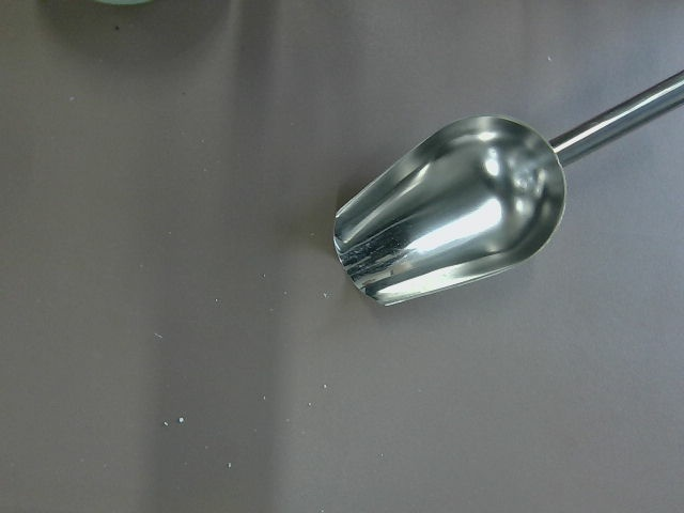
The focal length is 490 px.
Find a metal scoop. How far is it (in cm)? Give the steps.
Position in the image: (471, 202)
Edges: (496, 116), (537, 251)
Apparent span = sqrt((537 - 496)**2 + (251 - 116)**2) = 141 px
Physical span ~ 8.6 cm
Depth = focal length * physical span / apparent span = 490 * 8.6 / 141 = 29.9 cm
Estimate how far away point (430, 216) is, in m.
0.317
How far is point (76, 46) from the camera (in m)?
0.342
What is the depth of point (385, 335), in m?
0.339
